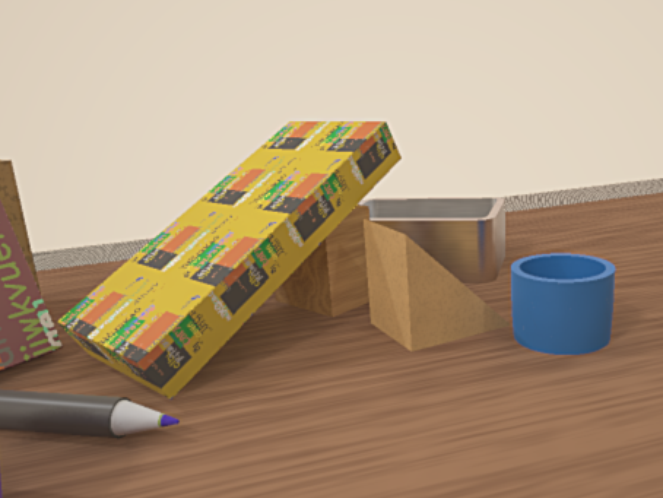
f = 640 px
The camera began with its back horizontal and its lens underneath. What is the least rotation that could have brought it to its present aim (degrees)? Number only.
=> 76
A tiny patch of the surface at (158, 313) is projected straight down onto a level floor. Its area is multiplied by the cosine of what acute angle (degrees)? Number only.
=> 28
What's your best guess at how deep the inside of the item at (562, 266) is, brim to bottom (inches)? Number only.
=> 1.3
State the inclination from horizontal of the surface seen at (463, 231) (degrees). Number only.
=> 90
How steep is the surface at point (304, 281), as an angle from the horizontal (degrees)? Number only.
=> 90
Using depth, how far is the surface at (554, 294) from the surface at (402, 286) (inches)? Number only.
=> 3.1
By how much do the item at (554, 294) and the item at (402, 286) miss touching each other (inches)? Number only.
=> 0.2
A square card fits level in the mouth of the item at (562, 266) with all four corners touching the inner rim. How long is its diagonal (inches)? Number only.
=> 1.8
